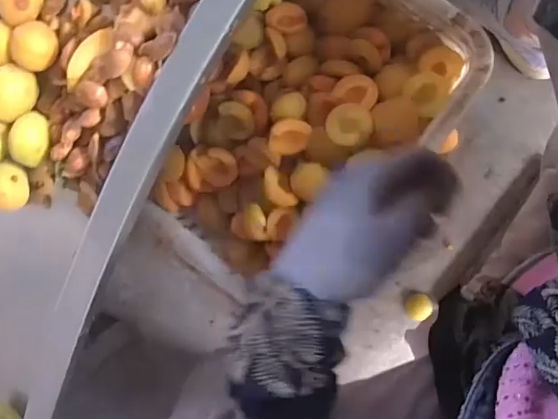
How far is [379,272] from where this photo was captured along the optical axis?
11.38 inches

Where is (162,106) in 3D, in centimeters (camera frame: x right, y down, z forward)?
(-7.4, -6.2, 31.4)

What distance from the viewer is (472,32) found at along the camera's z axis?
0.419 meters

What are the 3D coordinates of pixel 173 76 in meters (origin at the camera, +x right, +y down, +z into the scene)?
(-0.068, -0.080, 0.309)

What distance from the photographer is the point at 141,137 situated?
0.320 metres

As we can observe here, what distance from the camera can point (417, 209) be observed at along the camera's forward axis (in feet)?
0.990

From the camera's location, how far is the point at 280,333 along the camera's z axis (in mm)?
279

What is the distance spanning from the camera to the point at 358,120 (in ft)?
1.515

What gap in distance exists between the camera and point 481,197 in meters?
0.702

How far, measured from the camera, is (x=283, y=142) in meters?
0.489

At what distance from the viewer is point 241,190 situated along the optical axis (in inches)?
21.98

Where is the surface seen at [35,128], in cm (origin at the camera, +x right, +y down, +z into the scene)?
(-19.3, -5.8, 36.9)
